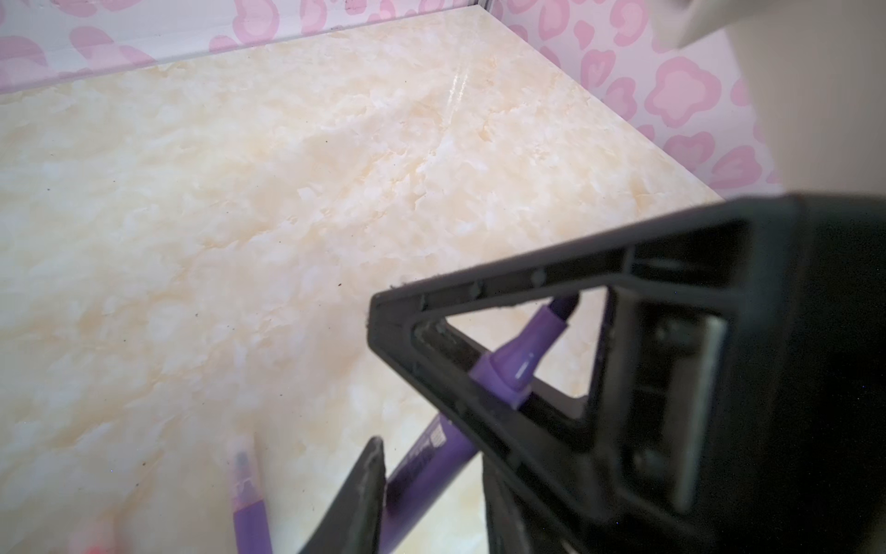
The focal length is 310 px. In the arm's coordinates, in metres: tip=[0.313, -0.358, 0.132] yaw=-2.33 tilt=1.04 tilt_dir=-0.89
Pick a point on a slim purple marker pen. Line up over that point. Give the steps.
Slim purple marker pen: pixel (518, 352)
Going straight down, the gripper lands at: (428, 455)
Offset right in the image: about 0.014 m
Offset up in the image: about 0.017 m
Image right, in the arm's axes = (cos(yaw), sin(yaw)) = (cos(-2.33), sin(-2.33)) = (-0.688, -0.725)
Image up, in the arm's axes = (-sin(yaw), cos(yaw)) = (0.725, -0.688)
Move = offset right * image right + offset up * image up = 0.014 * (-0.688, -0.725) + 0.017 * (0.725, -0.688) = (0.003, -0.022) m
Goal = tip + move = (0.313, -0.358) + (0.003, -0.022) = (0.316, -0.380) m
Length of the move = sqrt(0.003^2 + (-0.022)^2) = 0.022 m
Lined up before the move (within 0.02 m)? 0.022 >= 0.02, so no
